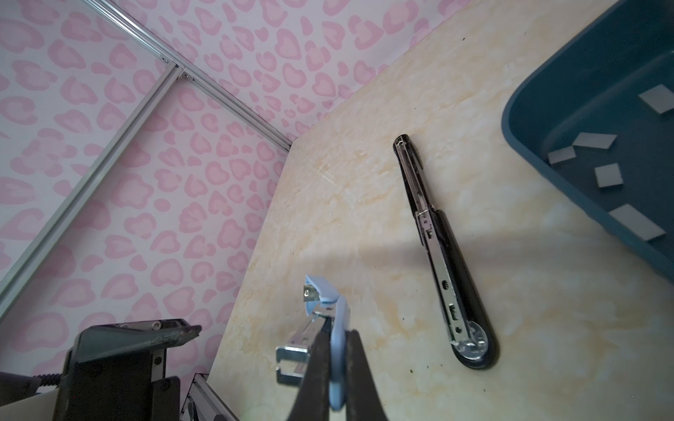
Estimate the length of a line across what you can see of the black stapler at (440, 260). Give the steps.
Physical size: about 27.8 cm
Endpoints: (393, 142), (484, 369)
Size in pixels = sqrt((484 - 393)^2 + (369 - 142)^2) = 245 px
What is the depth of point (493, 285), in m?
0.216
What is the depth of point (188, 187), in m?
0.691
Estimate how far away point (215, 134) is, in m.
0.767
